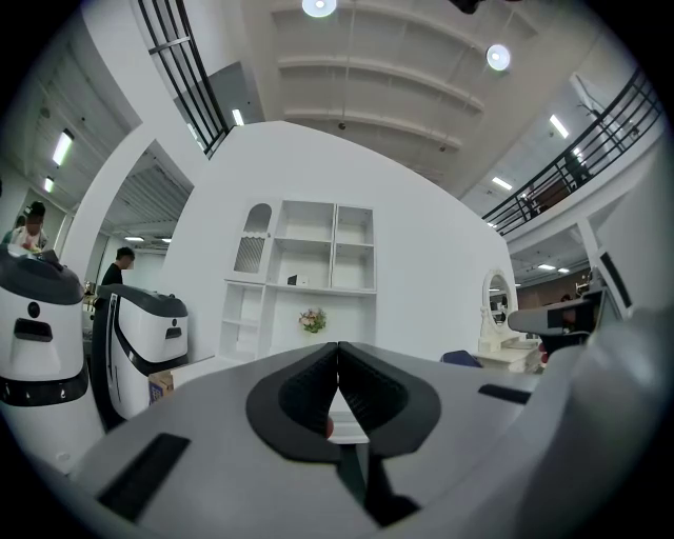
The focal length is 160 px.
**Question:** Estimate how far from the lens the spot at pixel 254,367 is. Give it in metres. Number only.
**Answer:** 0.07

**Question:** Estimate how far from the lens the spot at pixel 443,295 is. Give it in metres. Number only.
**Answer:** 1.24

**Question:** Estimate how far from the lens the spot at pixel 224,264 is. Give it in metres. Number only.
**Answer:** 1.17

**Question:** Estimate how far from the lens the spot at pixel 232,226 is. Give it in metres. Number only.
**Answer:** 1.27

